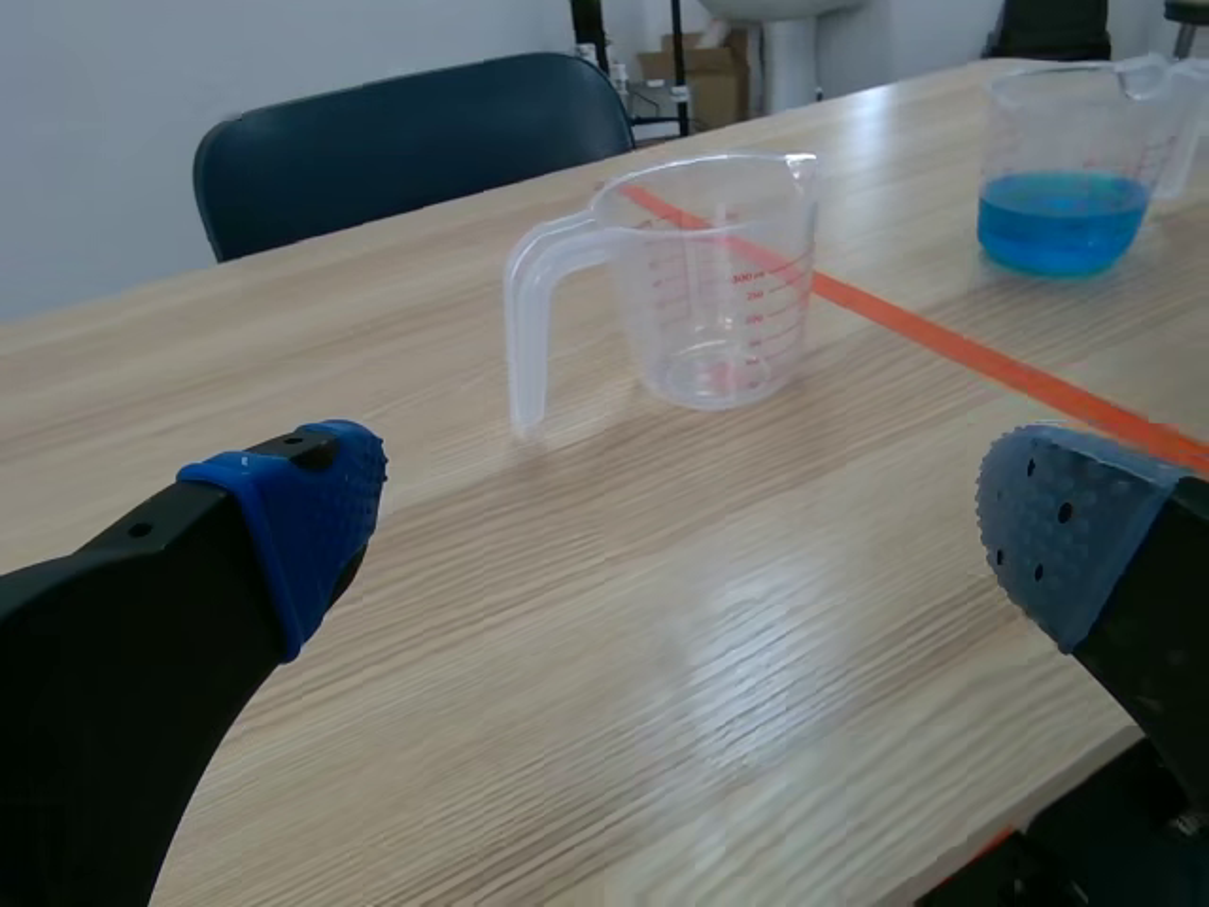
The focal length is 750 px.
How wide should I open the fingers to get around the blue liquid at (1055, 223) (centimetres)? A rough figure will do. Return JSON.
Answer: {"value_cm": 5}
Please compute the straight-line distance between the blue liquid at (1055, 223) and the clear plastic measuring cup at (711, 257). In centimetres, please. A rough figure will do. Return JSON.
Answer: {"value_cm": 22}
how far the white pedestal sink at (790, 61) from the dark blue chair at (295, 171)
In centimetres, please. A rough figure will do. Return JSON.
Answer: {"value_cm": 217}
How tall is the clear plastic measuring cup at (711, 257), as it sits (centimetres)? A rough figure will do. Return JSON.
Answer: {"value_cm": 9}
